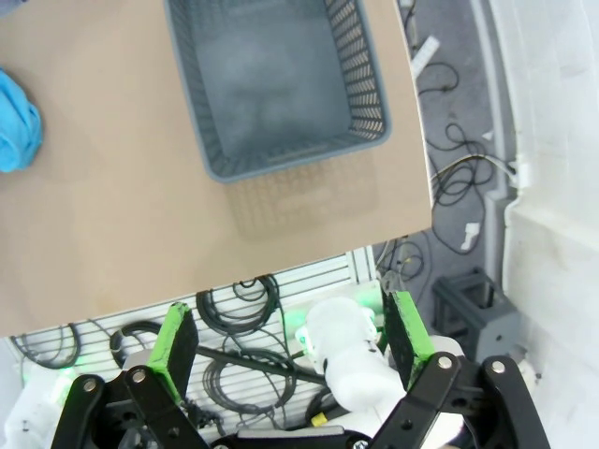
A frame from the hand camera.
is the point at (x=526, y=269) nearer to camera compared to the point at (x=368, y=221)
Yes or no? no
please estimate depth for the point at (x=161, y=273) 526 mm
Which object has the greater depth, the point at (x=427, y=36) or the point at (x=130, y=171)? the point at (x=427, y=36)
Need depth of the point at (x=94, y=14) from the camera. 377 mm
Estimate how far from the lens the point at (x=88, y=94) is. 419 mm
